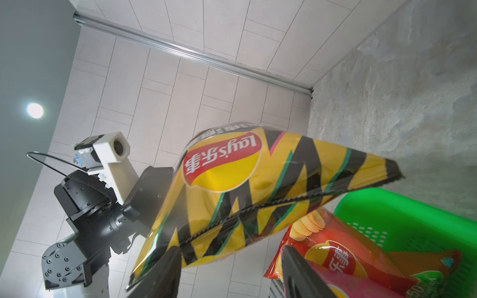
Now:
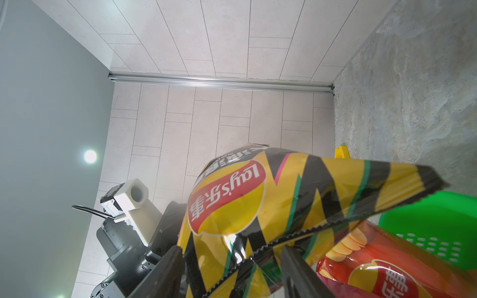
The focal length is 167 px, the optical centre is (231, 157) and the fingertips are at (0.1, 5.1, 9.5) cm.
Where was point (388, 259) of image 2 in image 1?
[338, 240]
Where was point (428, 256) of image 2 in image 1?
[366, 239]
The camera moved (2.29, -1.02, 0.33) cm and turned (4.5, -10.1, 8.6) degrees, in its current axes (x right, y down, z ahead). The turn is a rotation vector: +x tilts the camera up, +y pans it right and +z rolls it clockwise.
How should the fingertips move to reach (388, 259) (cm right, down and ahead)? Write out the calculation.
In image 1: (338, 240)
Lens distortion: small, but non-square pixels can throw off triangulation
Depth ≈ 18.7 cm
Right of the camera ≈ 17.7 cm
Down from the camera ≈ 10.6 cm
From the fingertips = (right, down, depth) − fingertips = (17.7, 10.6, 18.7) − (0.1, 5.1, 9.5) = (17.6, 5.5, 9.2) cm
Would closing now pinch that exact spot? no
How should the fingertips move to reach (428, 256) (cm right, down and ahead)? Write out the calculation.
In image 1: (366, 239)
Lens distortion: small, but non-square pixels can throw off triangulation
Depth ≈ 18.0 cm
Right of the camera ≈ 21.4 cm
Down from the camera ≈ 9.9 cm
From the fingertips = (right, down, depth) − fingertips = (21.4, 9.9, 18.0) − (0.1, 5.1, 9.5) = (21.3, 4.8, 8.5) cm
Would closing now pinch that exact spot? no
